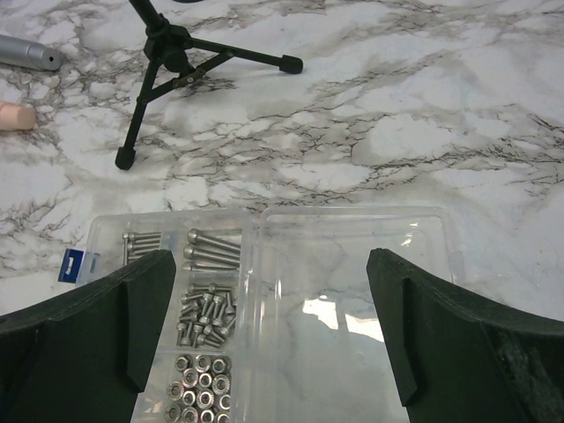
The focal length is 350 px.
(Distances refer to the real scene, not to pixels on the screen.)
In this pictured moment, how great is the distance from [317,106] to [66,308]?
0.273 meters

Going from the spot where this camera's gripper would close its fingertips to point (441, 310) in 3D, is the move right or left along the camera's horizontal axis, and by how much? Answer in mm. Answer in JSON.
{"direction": "right", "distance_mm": 44}

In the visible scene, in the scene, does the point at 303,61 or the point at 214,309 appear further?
the point at 303,61

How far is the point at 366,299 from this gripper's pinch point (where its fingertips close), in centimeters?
12.2

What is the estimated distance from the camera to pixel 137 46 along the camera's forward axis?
40.4 centimetres

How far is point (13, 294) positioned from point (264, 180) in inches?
10.04

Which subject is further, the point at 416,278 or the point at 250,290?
the point at 250,290

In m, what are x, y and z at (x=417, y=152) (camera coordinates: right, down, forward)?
(0.106, -0.048, 0.276)

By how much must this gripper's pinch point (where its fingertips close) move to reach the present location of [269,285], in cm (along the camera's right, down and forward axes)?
(-0.5, 3.5, 11.4)

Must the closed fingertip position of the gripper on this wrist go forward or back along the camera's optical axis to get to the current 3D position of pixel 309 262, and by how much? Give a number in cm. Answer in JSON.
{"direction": "forward", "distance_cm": 11.5}

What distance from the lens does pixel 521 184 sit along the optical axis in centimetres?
24.9

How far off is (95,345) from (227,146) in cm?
25.2

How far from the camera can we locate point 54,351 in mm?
72

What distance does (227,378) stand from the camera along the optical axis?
0.794ft

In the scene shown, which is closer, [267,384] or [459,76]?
[267,384]

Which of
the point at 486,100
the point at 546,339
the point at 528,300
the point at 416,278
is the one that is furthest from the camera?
the point at 486,100

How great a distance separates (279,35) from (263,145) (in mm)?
133

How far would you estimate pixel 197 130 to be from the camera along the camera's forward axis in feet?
1.102

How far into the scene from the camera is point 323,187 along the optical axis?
28.4 centimetres

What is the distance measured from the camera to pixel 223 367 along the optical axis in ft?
0.798

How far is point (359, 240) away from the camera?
26.1cm

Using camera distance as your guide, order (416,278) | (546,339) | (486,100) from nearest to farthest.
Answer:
1. (546,339)
2. (416,278)
3. (486,100)

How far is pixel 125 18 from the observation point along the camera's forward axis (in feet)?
1.411

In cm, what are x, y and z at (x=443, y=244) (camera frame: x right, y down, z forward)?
(11.4, 2.2, 24.6)

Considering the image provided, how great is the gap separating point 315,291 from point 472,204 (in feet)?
0.432

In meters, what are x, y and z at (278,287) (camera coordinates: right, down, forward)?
(-0.004, 0.056, 0.261)
